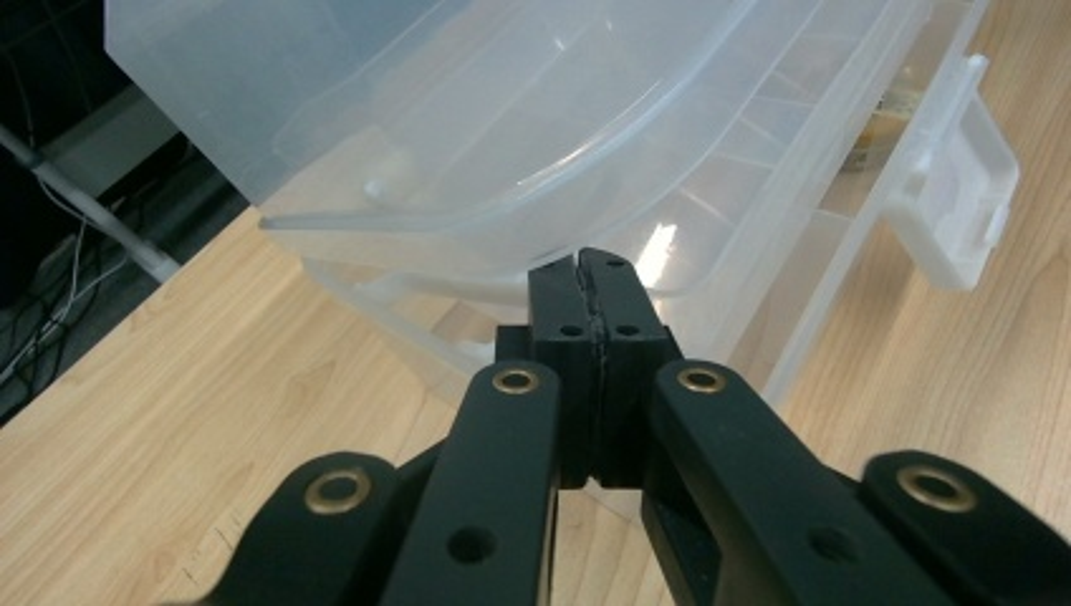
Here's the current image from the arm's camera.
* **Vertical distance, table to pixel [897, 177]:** 9 cm
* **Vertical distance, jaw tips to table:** 15 cm
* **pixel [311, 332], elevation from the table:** 0 cm
